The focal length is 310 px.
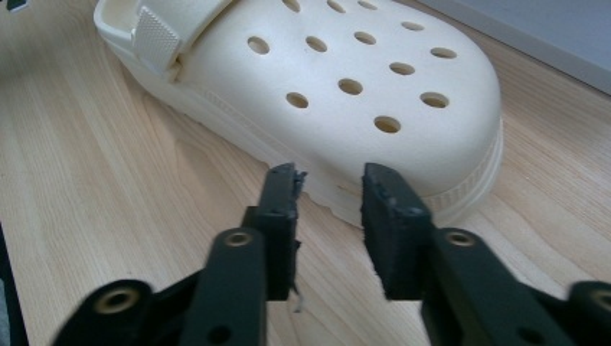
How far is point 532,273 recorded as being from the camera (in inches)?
5.46

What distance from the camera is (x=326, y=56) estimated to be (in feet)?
0.44

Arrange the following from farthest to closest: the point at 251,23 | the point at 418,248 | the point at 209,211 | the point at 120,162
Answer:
the point at 120,162, the point at 209,211, the point at 251,23, the point at 418,248

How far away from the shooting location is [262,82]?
0.12 m

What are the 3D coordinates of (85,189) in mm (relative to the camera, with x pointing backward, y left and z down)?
(-208, 146, 11)

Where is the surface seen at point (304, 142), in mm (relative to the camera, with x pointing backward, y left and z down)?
(-113, 0, -11)

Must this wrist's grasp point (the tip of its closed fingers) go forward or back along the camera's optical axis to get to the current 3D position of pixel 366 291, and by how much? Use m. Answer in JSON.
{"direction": "forward", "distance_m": 0.036}

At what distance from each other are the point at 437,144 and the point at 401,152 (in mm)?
12

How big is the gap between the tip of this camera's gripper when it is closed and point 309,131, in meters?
0.02

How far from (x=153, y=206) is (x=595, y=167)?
24.0cm

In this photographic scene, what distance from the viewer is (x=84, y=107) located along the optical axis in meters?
0.24

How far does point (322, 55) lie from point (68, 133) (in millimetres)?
212

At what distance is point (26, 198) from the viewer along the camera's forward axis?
0.703 feet

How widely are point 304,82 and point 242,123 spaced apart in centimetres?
4.9

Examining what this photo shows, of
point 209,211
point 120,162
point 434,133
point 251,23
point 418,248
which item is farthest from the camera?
point 120,162

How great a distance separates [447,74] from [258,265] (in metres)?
0.11

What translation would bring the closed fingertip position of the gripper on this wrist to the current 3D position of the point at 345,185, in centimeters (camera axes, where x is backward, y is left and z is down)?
(-0.8, -0.7, -0.2)

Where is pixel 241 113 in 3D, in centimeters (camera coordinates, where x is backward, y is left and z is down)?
(-15.0, 3.0, -2.9)

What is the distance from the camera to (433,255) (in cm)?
6.9

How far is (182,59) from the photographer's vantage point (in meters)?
0.16

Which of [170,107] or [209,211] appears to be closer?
[209,211]

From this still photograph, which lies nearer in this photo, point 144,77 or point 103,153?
point 144,77

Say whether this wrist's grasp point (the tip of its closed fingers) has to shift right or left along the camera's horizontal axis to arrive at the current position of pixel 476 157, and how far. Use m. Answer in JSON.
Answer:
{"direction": "right", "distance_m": 0.050}

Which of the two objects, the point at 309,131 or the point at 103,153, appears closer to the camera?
the point at 309,131

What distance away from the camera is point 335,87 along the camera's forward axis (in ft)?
0.39

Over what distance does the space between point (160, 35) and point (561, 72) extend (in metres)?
0.22

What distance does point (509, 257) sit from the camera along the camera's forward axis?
143 mm
